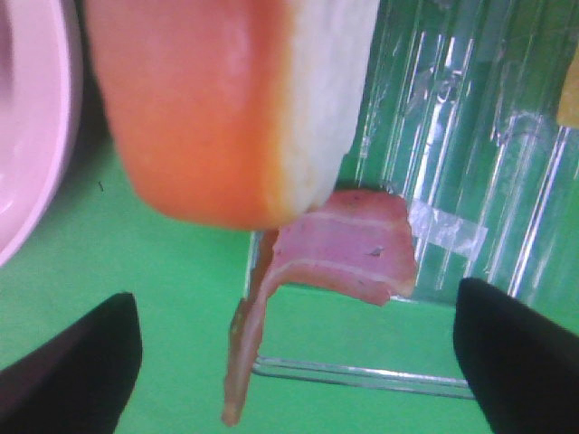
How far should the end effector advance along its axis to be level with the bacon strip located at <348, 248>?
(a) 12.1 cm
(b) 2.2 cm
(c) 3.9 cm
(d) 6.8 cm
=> d
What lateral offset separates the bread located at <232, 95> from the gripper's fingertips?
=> 0.7 cm to the left.
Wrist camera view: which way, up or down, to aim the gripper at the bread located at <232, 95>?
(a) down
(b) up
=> b
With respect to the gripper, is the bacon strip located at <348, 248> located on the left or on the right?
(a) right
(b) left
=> a
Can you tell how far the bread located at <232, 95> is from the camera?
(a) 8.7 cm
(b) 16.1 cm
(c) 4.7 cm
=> c
